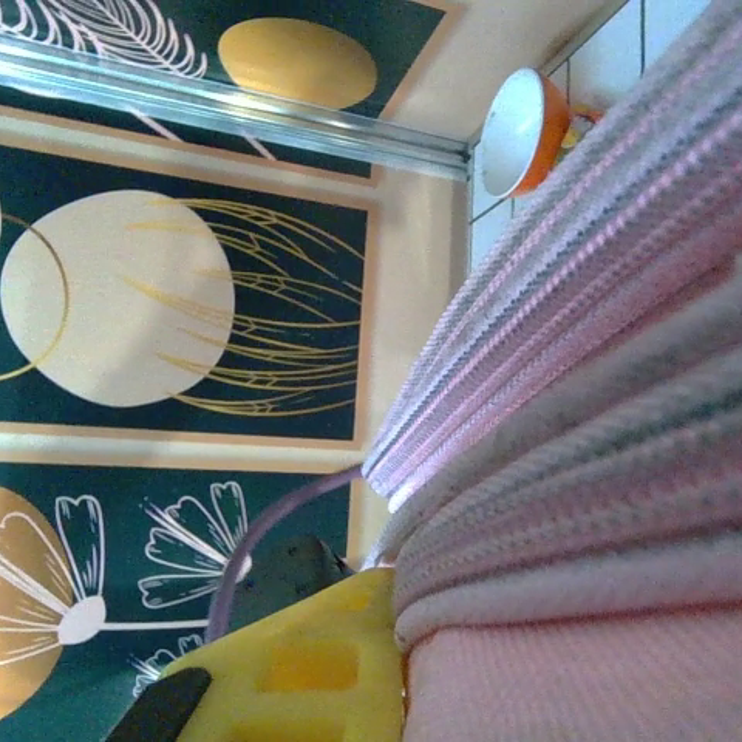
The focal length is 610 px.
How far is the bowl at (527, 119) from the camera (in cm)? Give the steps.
Real size ≈ 10.9 cm
Edges: (503, 196), (543, 76)
Size in the image = √((543 − 503)² + (196 − 76)²) = 126 px
Distance = focal length × real size / size in the image = 610 × 10.9 / 126 = 52.8 cm
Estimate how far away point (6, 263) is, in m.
0.663
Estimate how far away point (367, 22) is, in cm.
61.0
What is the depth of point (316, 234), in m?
0.790
